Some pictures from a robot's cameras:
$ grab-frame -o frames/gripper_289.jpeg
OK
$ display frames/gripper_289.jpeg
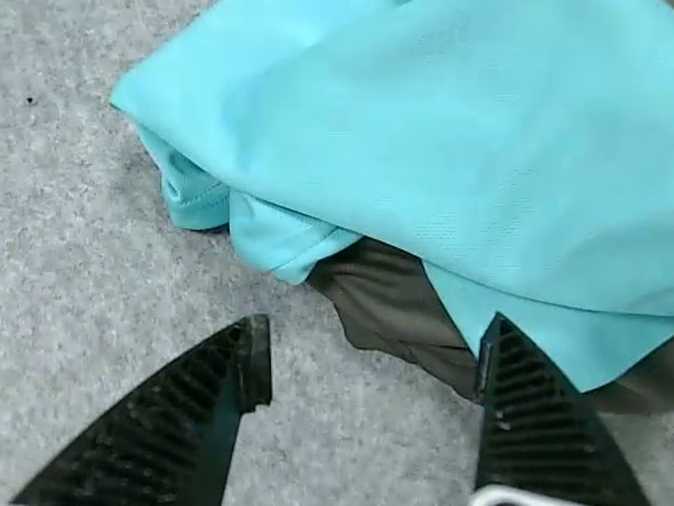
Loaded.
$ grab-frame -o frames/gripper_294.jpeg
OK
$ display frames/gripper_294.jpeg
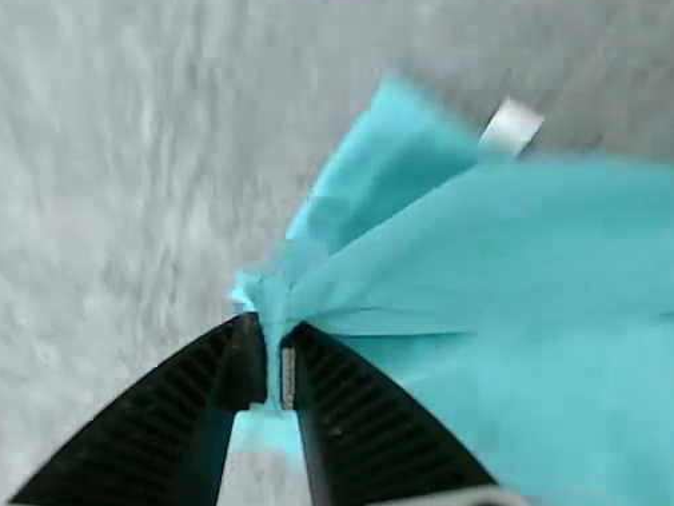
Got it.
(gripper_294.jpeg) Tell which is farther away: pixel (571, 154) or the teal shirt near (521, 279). Pixel (571, 154) is further away.
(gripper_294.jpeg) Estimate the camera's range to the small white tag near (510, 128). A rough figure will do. Roughly 186 mm from the viewpoint.
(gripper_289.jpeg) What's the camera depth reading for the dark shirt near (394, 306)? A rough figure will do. The depth is 236 mm.
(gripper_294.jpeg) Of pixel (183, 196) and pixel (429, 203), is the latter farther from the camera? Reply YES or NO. NO
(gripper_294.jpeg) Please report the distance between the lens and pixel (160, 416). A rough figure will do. It's about 97 mm away.
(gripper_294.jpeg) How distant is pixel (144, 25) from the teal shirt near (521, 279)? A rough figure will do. Roughly 131 mm.
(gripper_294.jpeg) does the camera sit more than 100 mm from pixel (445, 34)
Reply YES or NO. YES
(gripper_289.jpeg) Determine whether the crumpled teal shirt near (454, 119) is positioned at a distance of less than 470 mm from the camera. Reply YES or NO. YES
